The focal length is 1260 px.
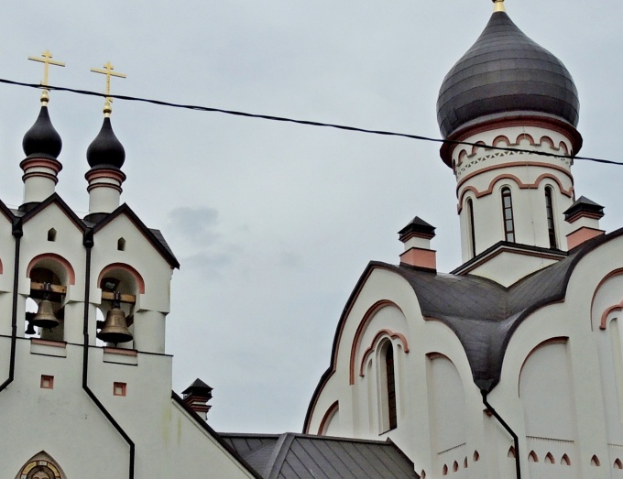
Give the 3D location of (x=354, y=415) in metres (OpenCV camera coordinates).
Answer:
(0.81, 3.35, 23.91)

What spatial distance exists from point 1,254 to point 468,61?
1255 centimetres

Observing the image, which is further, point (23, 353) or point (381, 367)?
point (381, 367)

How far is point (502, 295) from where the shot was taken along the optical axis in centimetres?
2390

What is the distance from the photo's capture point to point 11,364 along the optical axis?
17379mm

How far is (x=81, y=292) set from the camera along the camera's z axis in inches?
722

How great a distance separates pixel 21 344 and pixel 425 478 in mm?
7507

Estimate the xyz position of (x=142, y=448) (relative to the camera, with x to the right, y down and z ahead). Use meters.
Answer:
(-2.42, 2.99, 17.84)

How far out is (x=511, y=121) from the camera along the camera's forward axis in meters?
26.3

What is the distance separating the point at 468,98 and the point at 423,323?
6567 millimetres

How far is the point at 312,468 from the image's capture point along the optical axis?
67.0 feet

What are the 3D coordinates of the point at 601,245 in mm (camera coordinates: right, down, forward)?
(5045, 122, 22140)

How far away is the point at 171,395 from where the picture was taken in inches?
722

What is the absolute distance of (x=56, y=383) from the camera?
57.8 ft

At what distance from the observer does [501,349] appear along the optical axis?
2042 cm

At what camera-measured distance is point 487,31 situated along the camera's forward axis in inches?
1084

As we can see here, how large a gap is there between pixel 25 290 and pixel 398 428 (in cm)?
760

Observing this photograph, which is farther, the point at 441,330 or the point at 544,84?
the point at 544,84

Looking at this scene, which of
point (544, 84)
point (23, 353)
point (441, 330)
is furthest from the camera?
point (544, 84)

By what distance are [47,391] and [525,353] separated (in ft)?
25.9

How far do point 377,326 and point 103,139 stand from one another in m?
6.44

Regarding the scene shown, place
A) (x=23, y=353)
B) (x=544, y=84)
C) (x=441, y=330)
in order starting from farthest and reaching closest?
1. (x=544, y=84)
2. (x=441, y=330)
3. (x=23, y=353)

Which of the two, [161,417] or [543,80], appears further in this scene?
[543,80]
